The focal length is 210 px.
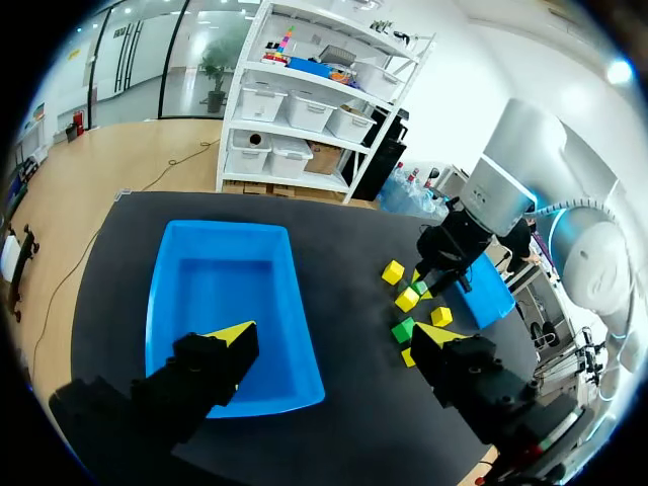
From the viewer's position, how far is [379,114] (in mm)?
1549

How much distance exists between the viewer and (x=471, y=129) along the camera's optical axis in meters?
2.15

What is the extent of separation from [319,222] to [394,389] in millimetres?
344

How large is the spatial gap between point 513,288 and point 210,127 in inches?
160.46

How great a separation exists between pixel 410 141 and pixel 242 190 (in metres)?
1.93

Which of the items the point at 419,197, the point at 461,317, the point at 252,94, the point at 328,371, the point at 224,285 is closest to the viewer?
the point at 328,371

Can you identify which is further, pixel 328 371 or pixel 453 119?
pixel 453 119

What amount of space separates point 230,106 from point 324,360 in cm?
137.3

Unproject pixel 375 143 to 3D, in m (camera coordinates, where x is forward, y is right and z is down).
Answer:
(1.514, 0.324, -0.820)

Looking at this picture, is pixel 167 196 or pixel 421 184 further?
pixel 421 184

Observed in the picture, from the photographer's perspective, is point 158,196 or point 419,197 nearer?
point 158,196

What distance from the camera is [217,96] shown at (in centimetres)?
197.2

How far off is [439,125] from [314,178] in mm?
1775

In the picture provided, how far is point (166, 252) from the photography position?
202 millimetres

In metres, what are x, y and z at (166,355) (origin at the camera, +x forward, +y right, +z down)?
(0.160, -0.187, 0.121)

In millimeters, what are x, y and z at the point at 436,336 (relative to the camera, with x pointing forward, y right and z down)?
(93, 52, 45)

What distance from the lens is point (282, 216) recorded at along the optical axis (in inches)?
16.13

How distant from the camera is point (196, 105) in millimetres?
1961

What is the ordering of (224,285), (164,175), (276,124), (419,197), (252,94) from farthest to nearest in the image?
(419,197) → (164,175) → (276,124) → (252,94) → (224,285)

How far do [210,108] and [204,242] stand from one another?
2997mm

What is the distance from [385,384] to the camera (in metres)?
0.26

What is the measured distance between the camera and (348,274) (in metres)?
0.38

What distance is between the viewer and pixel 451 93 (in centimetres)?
175.3
